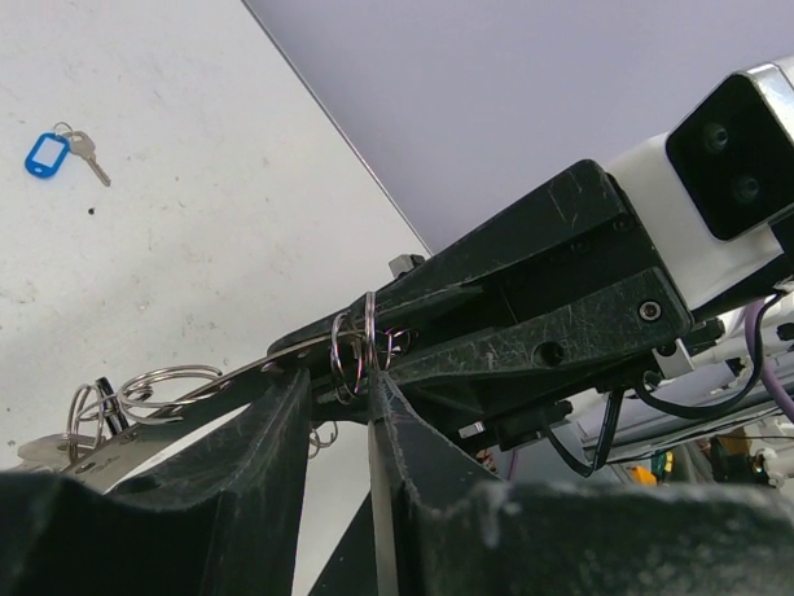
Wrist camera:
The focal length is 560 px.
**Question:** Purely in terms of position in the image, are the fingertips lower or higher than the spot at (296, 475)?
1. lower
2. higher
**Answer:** 2

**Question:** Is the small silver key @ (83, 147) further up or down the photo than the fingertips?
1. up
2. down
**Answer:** 1

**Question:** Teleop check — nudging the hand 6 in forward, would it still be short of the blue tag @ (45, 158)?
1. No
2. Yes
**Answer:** 2

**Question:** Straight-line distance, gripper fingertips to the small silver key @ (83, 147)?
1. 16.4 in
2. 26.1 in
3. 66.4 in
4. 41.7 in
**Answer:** 1

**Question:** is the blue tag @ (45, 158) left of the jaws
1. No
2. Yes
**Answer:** 2

